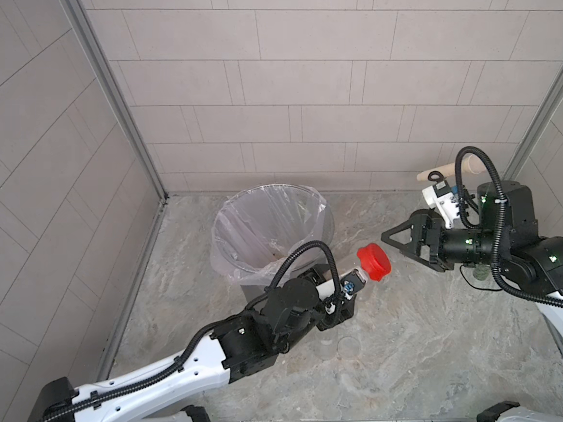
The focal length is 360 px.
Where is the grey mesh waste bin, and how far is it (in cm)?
(255, 229), 89.5 cm
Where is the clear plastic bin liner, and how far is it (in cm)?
(254, 229), 88.9 cm
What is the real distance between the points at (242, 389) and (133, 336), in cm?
31.4
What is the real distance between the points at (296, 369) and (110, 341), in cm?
50.2
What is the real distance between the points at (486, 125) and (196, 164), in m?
0.92
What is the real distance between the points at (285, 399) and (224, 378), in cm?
37.6
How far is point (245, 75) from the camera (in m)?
0.95
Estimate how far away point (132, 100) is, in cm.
98.9
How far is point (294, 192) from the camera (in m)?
0.87
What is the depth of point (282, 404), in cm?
80.4
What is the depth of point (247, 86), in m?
0.97
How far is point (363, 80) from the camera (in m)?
0.96
